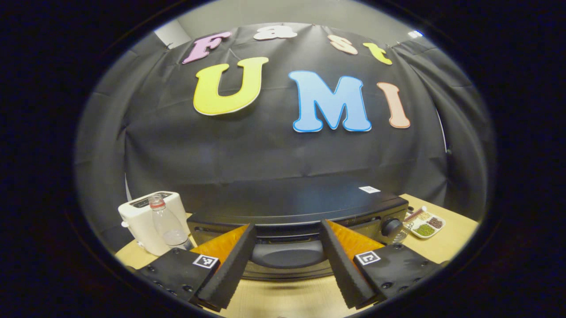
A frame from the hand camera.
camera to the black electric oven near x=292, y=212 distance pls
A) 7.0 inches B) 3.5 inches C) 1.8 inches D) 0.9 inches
A) 7.0 inches
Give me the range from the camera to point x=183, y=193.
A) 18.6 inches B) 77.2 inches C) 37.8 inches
A) 18.6 inches
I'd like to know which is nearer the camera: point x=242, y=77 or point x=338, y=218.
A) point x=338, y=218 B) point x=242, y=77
A) point x=338, y=218
